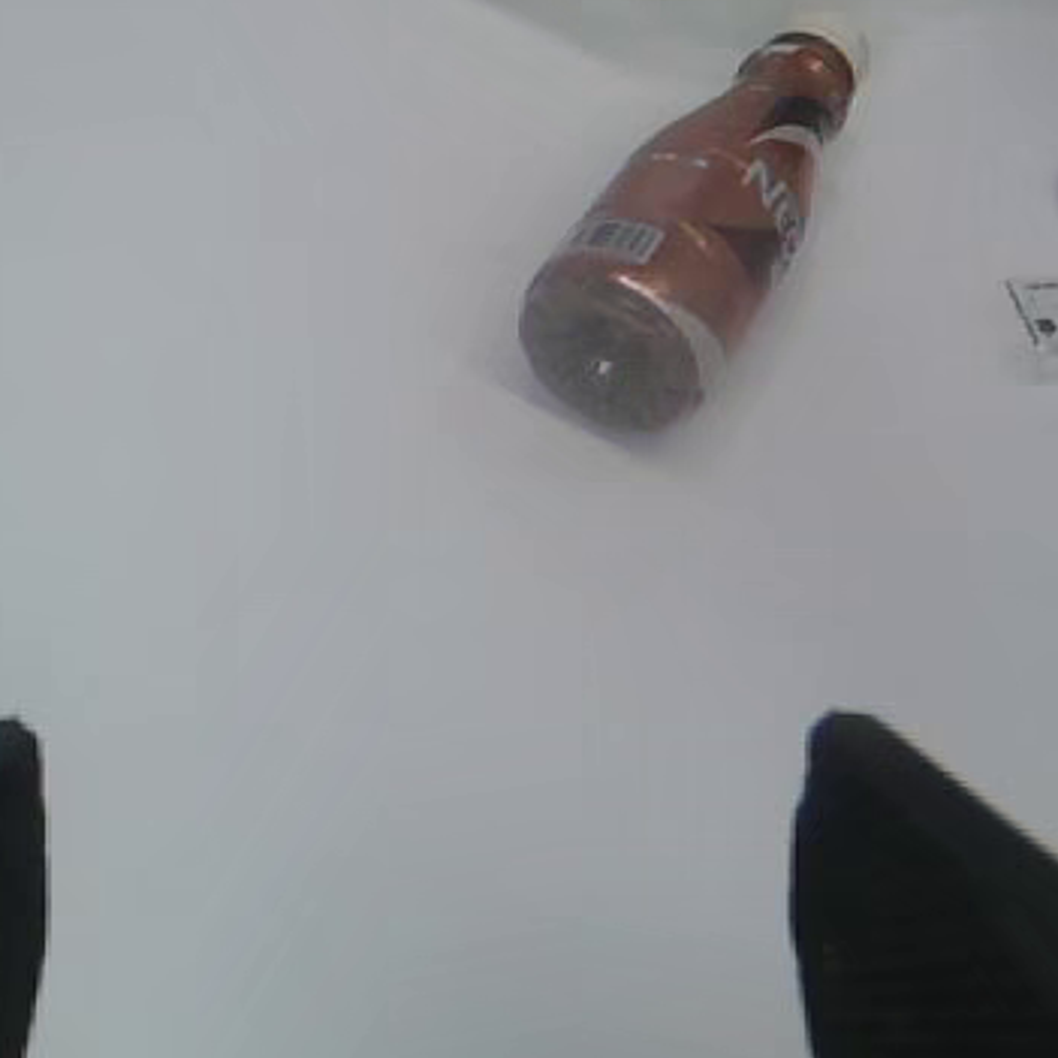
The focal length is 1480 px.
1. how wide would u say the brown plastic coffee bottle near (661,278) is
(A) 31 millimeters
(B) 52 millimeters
B
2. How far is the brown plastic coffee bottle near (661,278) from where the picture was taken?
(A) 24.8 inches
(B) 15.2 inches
B
